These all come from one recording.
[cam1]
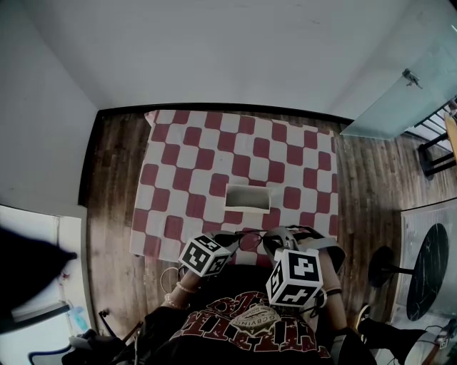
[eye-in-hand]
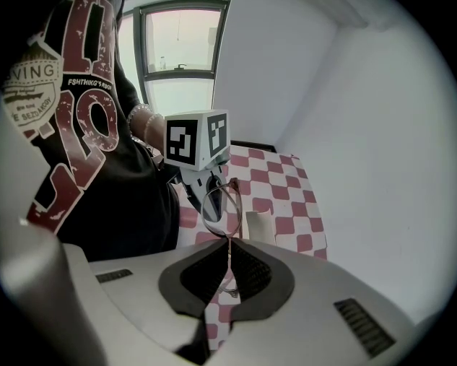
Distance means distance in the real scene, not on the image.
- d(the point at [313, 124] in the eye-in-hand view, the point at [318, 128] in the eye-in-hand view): 7.4 cm
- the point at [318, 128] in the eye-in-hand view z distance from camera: 86.1 cm
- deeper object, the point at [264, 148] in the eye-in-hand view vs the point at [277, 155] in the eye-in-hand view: The point at [264, 148] in the eye-in-hand view
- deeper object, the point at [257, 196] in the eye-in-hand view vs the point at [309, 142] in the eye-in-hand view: The point at [309, 142] in the eye-in-hand view
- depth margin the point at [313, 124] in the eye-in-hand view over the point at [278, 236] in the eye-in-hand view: 57.0 cm
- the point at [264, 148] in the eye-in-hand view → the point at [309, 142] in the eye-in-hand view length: 79.2 cm
